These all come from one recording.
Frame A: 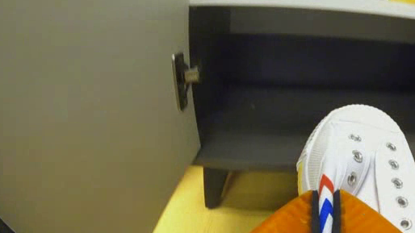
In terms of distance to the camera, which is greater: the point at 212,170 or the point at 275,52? The point at 275,52
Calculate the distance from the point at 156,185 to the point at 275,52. Roughly 399 mm
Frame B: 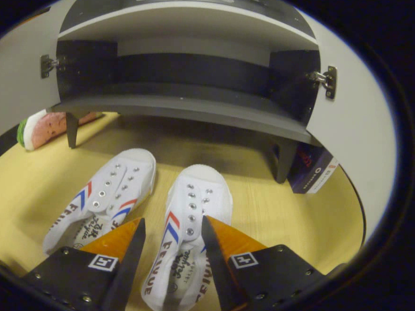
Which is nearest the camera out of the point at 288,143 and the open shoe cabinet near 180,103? The open shoe cabinet near 180,103
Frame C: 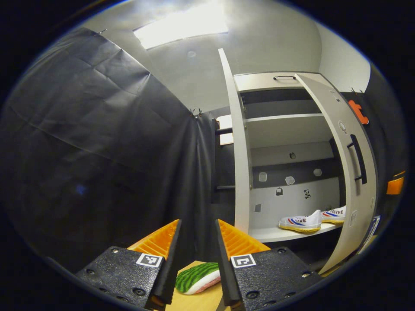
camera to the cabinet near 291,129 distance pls Roughly 495 mm
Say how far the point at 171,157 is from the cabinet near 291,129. Roughly 646 mm
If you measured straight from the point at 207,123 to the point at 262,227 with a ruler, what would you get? Roughly 948 mm
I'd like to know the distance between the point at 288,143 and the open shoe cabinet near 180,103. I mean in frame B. Roughly 191 mm
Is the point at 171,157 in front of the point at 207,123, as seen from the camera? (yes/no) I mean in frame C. Yes
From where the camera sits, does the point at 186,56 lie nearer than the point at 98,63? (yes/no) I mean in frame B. No
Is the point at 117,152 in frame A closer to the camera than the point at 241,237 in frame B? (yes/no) No
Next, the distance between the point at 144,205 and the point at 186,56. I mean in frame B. Roughly 463 mm
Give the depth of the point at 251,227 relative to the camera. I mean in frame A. Roughly 339 mm
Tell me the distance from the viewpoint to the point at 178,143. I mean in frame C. Roughly 881 mm
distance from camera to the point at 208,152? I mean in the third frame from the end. Roughly 318 mm
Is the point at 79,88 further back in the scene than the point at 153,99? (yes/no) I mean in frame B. Yes
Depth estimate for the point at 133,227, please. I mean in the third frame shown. Roughly 436 mm
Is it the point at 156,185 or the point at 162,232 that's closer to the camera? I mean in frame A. The point at 156,185
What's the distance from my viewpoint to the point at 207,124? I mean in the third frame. Roughly 1135 mm
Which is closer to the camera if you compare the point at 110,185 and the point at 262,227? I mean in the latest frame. The point at 110,185
